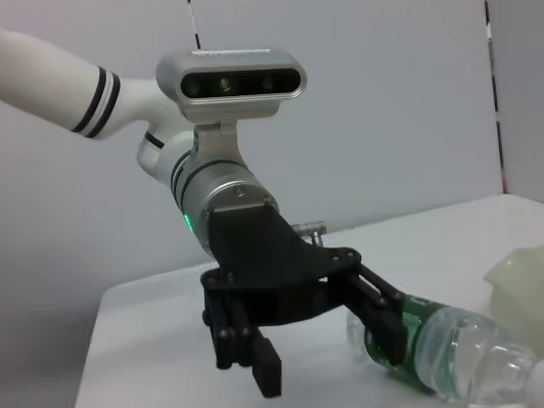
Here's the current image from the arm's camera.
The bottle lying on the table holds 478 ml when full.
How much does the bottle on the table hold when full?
478 ml

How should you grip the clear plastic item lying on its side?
Gently, around its middle, without crushing it.

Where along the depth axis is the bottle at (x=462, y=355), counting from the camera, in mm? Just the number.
405

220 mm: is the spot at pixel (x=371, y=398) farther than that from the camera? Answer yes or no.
Yes.

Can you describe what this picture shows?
A white robot arm with a camera module and a black gripper reaches over a white table where a clear plastic bottle with a green label lies on its side.

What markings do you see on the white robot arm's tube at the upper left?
It has dark parallel bands running around it.

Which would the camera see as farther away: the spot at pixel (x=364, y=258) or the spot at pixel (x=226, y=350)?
spot at pixel (x=364, y=258)

